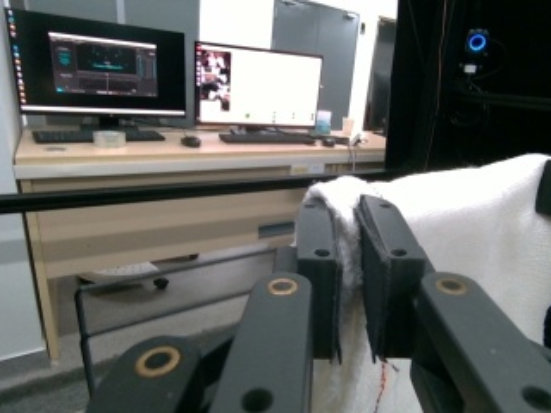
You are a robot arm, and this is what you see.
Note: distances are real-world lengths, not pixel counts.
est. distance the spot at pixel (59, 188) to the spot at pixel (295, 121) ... 1.1 m
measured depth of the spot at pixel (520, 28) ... 1.2 m
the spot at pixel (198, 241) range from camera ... 1.5 m
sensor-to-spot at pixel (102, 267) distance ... 1.4 m
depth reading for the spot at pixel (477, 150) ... 1.4 m
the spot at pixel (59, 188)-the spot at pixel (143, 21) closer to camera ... the spot at pixel (59, 188)
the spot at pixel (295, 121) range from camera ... 1.9 m
